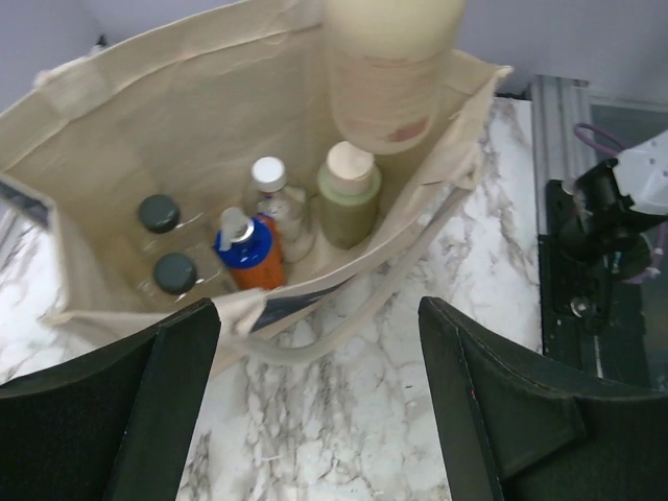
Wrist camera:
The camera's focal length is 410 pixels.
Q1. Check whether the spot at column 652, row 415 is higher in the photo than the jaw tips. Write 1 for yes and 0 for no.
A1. 0.

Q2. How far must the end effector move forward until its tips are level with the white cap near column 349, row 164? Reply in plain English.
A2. The fingertips would come level with the white cap near column 349, row 164 after a forward move of 256 millimeters.

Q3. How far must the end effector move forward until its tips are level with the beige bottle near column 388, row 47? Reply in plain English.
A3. The fingertips would come level with the beige bottle near column 388, row 47 after a forward move of 150 millimeters.

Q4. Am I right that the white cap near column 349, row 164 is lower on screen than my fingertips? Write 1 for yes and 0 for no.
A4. 0.

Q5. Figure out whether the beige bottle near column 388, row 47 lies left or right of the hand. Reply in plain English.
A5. The lateral correction needed for the beige bottle near column 388, row 47 is to the right.

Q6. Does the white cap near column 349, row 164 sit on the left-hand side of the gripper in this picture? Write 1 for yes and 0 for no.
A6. 0

